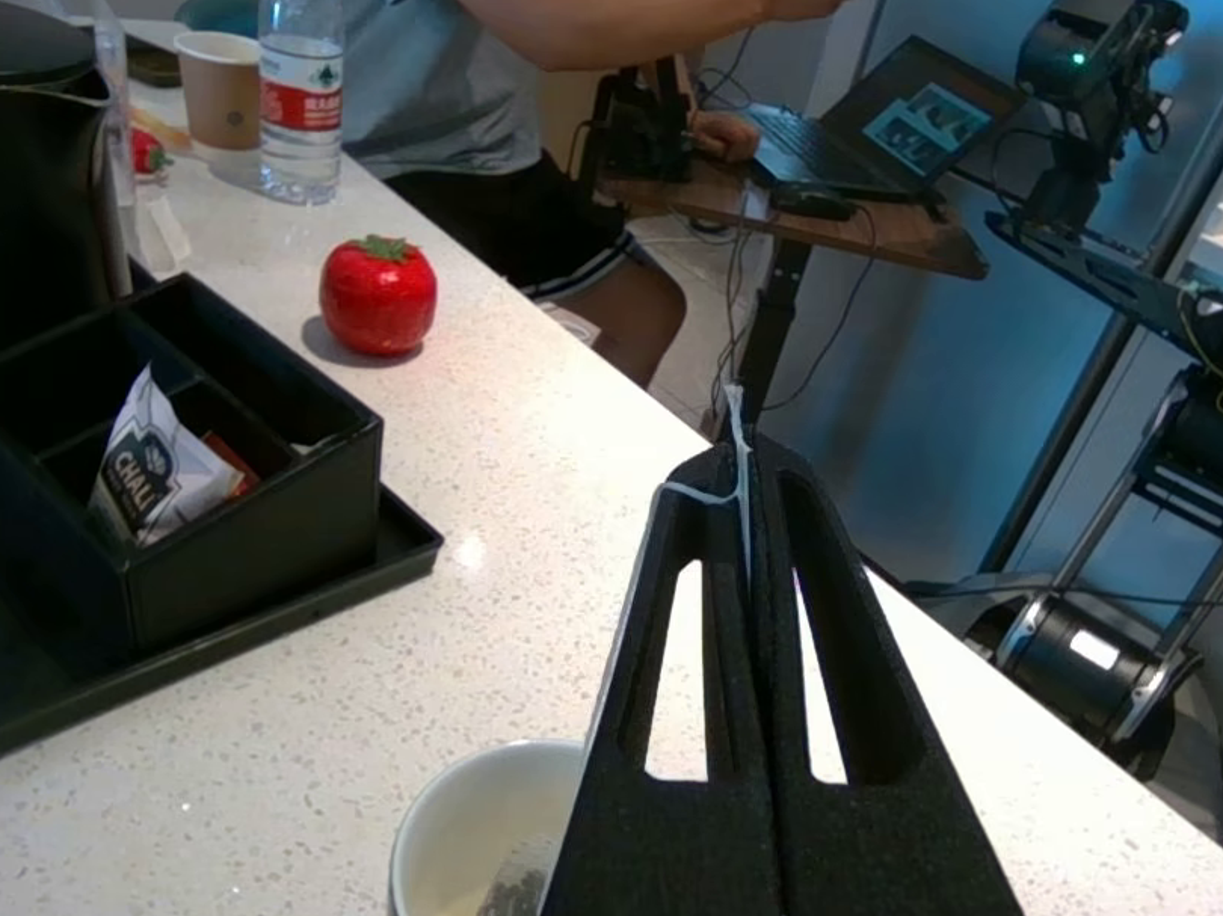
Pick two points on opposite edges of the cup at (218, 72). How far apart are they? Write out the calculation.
Actual size ≈ 9.2 cm
Opposite edges: (218, 32), (218, 148)
Apparent size = 148 − 32 = 116 px
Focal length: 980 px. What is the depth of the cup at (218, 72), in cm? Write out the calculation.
Distance from the camera = focal length × actual size ÷ apparent size = 980 × 9.2 ÷ 116 = 77.7 cm
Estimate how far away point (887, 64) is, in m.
1.493
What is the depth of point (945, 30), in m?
1.466
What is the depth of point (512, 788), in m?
0.301
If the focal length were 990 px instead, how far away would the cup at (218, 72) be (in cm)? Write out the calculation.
Distance from the camera = focal length × actual size ÷ apparent size = 990 × 9.2 ÷ 116 = 78.5 cm
